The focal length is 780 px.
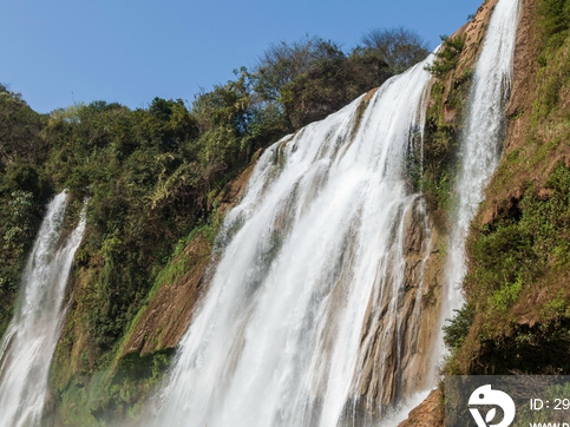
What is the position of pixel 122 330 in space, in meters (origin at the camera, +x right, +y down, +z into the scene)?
(-7.17, 5.17, 33.83)

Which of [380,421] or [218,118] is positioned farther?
[218,118]

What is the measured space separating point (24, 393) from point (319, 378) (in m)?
18.0

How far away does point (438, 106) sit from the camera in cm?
2589

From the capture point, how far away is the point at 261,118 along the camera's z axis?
42.2 meters

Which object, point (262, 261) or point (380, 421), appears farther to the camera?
point (262, 261)

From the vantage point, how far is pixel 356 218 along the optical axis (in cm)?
2508

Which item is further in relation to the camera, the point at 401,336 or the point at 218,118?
the point at 218,118

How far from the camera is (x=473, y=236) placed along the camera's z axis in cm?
1766

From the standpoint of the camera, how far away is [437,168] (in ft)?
81.1

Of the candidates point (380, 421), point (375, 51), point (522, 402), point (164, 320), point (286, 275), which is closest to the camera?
point (522, 402)

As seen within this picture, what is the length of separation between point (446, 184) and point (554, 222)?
8.42m

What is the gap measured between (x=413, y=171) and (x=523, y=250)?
932cm

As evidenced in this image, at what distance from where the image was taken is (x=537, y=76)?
72.2ft

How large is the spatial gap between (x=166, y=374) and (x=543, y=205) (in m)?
18.0

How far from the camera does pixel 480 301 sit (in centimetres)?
1648

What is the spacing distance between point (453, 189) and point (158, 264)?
54.9 feet

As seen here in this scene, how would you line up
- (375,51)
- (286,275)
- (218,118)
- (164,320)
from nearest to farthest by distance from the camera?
1. (286,275)
2. (164,320)
3. (218,118)
4. (375,51)

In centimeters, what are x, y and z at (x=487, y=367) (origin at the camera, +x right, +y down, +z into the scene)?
(393, 299, 1512)

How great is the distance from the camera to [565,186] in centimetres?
1591

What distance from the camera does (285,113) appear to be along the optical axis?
4242 centimetres

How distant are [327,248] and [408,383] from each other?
259 inches

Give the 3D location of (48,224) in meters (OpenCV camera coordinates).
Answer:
(-12.78, 0.60, 41.65)
